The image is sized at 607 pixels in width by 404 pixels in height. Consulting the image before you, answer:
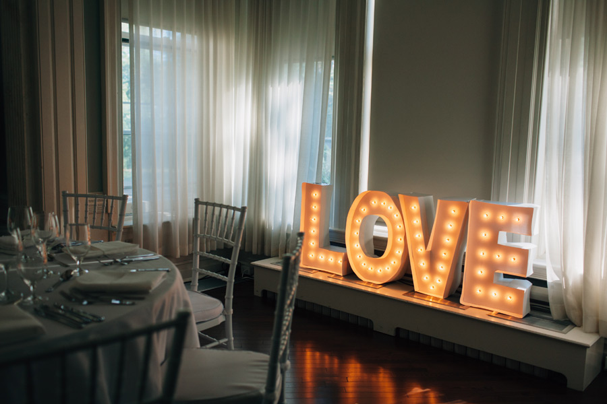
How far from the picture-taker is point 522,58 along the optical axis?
284cm

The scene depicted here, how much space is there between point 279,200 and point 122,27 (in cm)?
193

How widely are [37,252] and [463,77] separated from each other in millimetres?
2803

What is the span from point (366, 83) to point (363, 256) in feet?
4.57

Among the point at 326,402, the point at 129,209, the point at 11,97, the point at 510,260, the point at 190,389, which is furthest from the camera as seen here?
the point at 129,209

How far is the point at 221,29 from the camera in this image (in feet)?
13.6

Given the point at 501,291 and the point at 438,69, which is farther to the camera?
the point at 438,69

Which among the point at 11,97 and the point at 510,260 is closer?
the point at 510,260

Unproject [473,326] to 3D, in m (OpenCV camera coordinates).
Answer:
(1.01, 0.74, 2.71)

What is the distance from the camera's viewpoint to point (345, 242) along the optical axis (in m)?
3.55

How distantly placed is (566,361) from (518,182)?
1.08m

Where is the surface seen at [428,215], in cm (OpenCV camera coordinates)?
(86, 10, 315)

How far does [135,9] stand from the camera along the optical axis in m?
3.54

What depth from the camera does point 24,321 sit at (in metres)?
1.14

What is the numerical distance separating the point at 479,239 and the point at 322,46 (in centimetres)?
205

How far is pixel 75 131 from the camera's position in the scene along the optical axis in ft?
11.1

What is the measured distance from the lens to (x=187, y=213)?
3.97 metres

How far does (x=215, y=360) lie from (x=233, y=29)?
340 cm

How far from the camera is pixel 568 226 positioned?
265cm

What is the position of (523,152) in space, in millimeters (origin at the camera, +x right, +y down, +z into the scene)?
(1381, -311, 2857)

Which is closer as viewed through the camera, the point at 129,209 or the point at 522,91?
the point at 522,91

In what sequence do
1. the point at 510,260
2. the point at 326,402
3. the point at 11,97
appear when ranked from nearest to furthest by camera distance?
the point at 326,402
the point at 510,260
the point at 11,97

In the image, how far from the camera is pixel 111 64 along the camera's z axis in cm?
349
